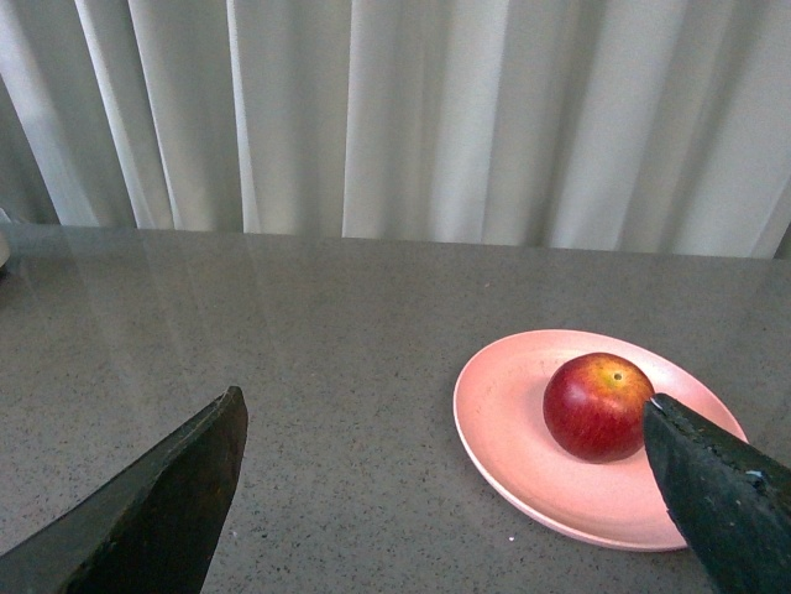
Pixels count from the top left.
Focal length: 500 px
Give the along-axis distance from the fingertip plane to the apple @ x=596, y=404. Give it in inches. 7.5 in
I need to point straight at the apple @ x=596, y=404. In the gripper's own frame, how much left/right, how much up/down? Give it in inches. 5.3 in to the right / 6.6 in down
